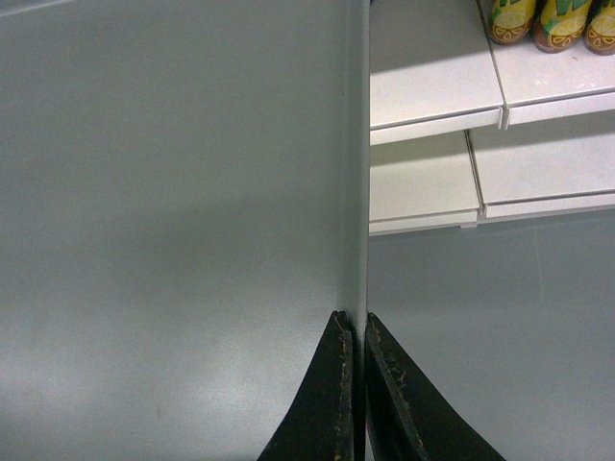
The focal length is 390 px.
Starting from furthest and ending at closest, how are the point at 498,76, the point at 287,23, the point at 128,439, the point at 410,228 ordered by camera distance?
the point at 410,228, the point at 498,76, the point at 287,23, the point at 128,439

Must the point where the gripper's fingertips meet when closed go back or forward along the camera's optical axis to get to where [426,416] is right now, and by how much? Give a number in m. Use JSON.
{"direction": "back", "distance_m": 0.036}

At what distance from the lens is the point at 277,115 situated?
0.423 feet

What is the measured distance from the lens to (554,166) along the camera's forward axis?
80.6cm

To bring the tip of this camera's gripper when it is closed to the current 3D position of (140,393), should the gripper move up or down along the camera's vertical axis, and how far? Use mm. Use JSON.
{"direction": "down", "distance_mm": 23}

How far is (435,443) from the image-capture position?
0.060 m

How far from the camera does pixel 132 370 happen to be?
0.377ft

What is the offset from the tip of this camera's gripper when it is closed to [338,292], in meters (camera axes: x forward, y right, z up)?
(0.014, -0.002, 0.007)

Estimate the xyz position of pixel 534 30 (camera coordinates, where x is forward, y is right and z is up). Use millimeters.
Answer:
(606, 346, 329)

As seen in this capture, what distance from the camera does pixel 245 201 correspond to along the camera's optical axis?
0.123 meters

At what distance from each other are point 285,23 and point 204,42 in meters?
0.032

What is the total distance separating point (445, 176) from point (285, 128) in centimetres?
80.0

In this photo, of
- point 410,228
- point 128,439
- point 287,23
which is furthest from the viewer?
point 410,228

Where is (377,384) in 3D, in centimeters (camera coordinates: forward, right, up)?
(7.7, 1.2, -2.9)

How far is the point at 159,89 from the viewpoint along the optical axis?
14.3cm

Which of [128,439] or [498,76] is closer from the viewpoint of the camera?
[128,439]

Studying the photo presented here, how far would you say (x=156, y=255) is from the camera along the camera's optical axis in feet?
0.408

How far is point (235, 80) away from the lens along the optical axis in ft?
0.448

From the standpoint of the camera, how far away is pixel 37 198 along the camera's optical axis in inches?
5.70

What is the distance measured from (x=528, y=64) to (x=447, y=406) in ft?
2.310

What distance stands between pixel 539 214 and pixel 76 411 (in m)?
0.959

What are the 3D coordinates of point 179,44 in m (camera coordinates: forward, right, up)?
(0.147, -0.052, 0.074)

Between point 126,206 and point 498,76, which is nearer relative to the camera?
point 126,206

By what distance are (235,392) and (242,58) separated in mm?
112

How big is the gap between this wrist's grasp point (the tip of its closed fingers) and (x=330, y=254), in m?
0.024

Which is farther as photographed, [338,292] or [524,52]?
[524,52]

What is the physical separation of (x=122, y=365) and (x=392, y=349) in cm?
8.4
